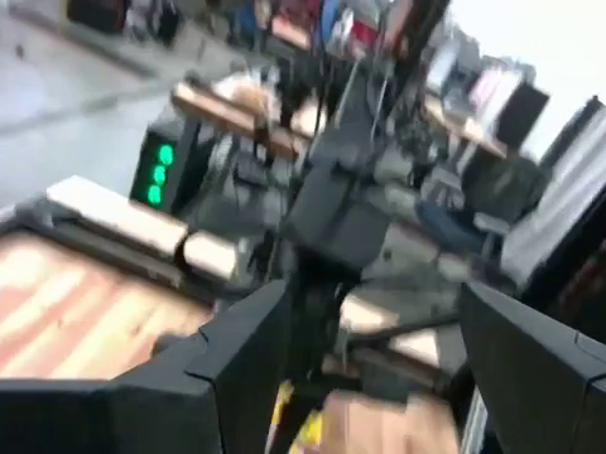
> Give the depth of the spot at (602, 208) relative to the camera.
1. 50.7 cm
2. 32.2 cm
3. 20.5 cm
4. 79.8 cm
1. 50.7 cm
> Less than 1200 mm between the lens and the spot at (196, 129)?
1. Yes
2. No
2. No
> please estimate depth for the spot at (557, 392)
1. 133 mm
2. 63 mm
2. 63 mm
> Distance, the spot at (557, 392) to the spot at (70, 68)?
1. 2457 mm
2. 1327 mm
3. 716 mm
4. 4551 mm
4. 4551 mm
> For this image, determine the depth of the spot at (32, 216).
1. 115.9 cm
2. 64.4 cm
2. 64.4 cm
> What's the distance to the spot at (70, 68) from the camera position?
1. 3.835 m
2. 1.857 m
1. 3.835 m
